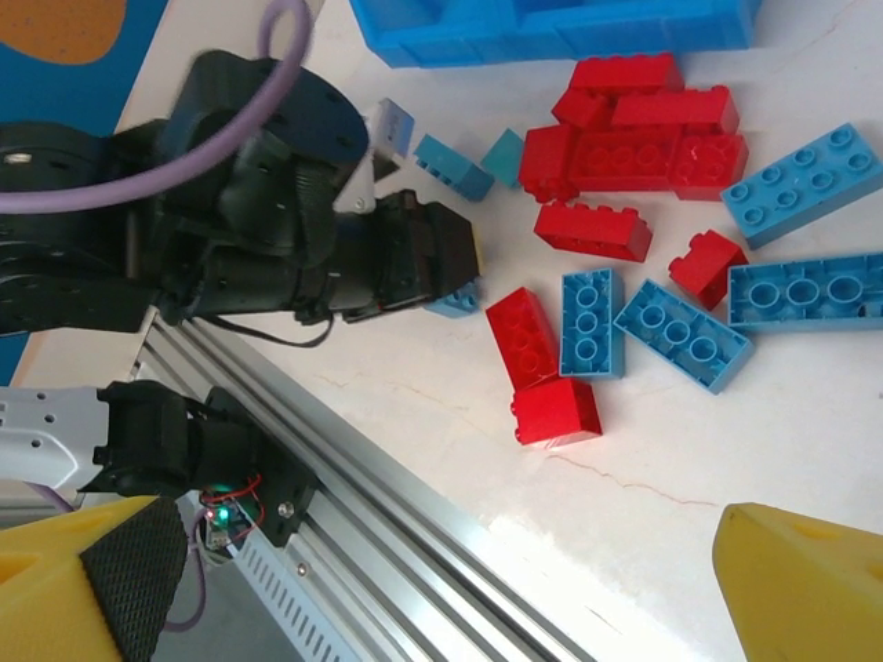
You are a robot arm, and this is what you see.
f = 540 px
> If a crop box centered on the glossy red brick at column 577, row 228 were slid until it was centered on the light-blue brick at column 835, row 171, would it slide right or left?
right
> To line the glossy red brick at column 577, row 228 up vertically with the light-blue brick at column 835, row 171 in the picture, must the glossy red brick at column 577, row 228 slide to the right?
yes
